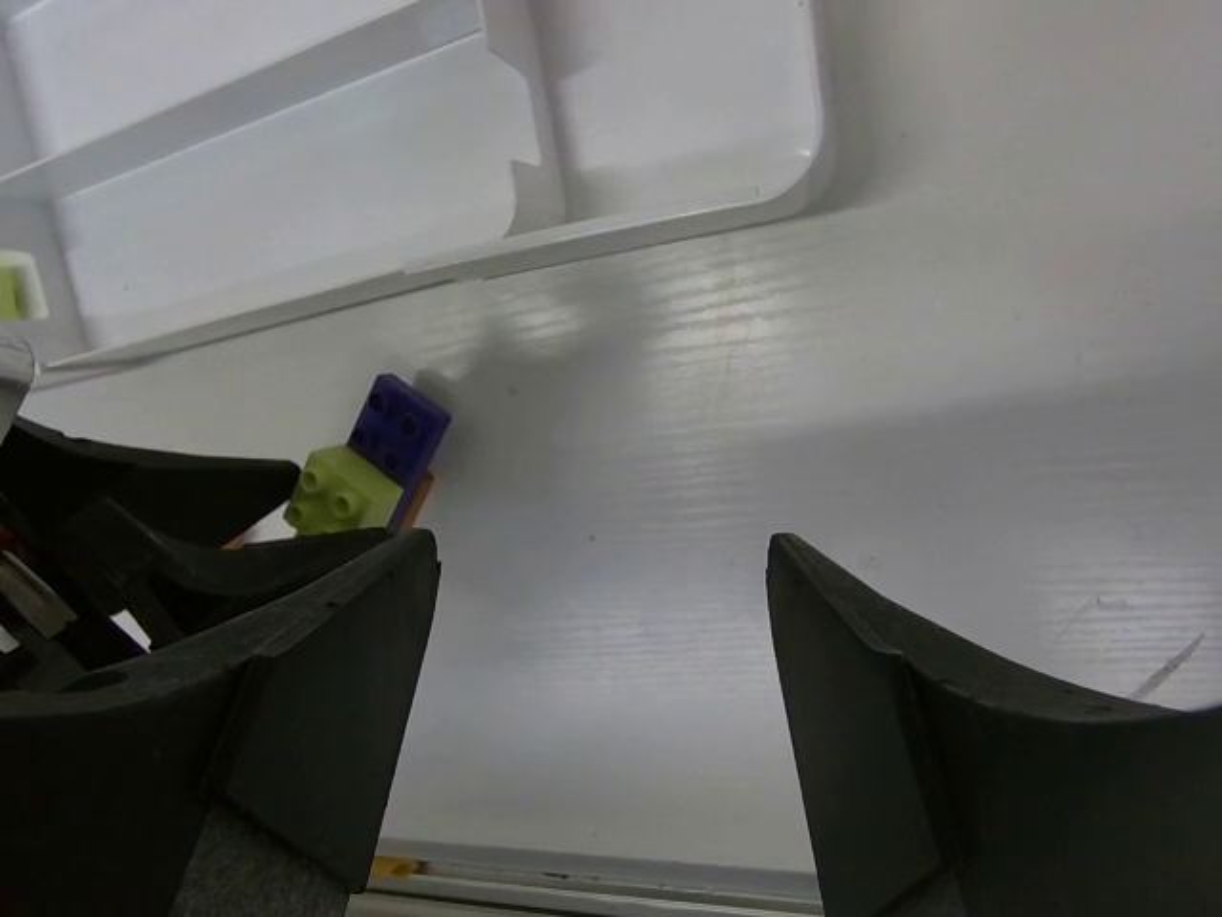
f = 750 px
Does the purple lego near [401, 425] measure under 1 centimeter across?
no
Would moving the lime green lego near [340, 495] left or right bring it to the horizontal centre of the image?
right
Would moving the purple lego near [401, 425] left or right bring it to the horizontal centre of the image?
right
